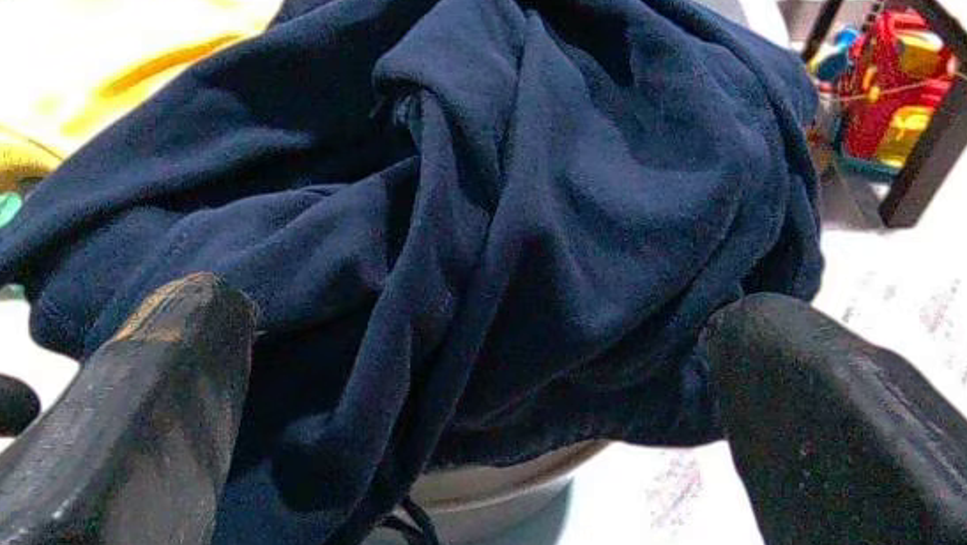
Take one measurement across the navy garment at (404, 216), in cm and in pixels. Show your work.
Actual span ≈ 17.2 cm
Edge pixels: (265, 32), (574, 441)
Apparent span = √((574 − 265)² + (441 − 32)²) = 513 px
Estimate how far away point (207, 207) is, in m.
0.22
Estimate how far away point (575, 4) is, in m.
0.21
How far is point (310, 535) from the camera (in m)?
0.19
